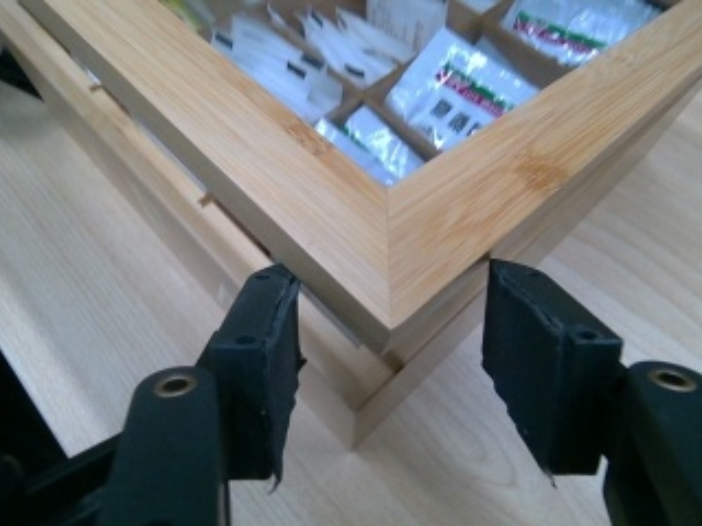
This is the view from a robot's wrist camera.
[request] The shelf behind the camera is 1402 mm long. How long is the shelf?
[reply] 1402 mm
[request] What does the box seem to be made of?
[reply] It seems to be made of light-coloured wood, possibly bamboo.
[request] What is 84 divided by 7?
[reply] 84 divided by 7 is 12.
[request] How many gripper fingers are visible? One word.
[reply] Two
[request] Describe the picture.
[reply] Two black gripper fingers are at the corner of a wooden box with a framed lid, which holds small packets in divided compartments and sits on a light wood-grain surface.
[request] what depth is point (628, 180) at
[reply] 25.3 cm
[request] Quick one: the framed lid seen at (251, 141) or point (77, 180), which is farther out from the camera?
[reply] point (77, 180)
